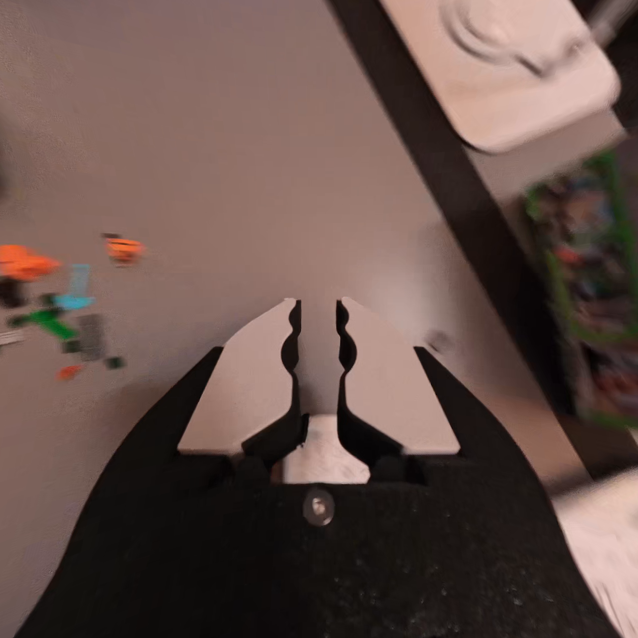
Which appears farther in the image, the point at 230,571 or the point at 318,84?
the point at 318,84

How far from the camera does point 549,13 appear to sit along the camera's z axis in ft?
0.807

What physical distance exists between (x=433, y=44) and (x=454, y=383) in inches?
12.31

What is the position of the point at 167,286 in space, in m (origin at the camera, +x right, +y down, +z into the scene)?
(-0.114, -0.024, 0.200)

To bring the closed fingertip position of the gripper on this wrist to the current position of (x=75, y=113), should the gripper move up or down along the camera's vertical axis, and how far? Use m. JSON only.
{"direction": "up", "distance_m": 0.155}

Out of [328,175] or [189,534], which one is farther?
[328,175]

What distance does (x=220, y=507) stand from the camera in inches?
1.94

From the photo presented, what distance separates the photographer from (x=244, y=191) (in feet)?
0.701

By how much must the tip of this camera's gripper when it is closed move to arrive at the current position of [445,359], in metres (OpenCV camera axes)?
(0.098, 0.040, 0.063)

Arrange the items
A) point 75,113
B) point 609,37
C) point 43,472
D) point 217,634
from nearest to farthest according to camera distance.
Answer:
point 217,634 → point 43,472 → point 75,113 → point 609,37

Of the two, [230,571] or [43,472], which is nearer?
[230,571]

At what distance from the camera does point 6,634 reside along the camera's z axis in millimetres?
166

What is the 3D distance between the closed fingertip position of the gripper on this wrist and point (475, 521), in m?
0.110

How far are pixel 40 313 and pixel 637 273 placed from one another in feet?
1.295

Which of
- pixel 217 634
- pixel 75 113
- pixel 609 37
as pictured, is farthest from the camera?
pixel 609 37

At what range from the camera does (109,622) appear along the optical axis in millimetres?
38

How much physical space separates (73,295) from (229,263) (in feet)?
0.371

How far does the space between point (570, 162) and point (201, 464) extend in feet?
1.141

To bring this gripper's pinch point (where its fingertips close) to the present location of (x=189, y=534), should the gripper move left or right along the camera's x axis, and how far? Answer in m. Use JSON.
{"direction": "left", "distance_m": 0.022}

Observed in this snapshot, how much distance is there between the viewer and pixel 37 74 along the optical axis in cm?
21.5

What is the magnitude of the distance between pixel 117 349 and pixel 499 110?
1.205 ft

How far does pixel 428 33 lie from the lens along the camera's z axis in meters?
0.239

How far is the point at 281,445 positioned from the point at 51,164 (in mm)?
282

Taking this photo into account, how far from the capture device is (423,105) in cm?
23.4

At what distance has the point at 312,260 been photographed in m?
0.210

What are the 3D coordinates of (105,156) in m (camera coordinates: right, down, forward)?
(-0.168, -0.128, 0.210)

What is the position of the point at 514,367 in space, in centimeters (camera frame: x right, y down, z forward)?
(15.4, 3.8, 21.0)
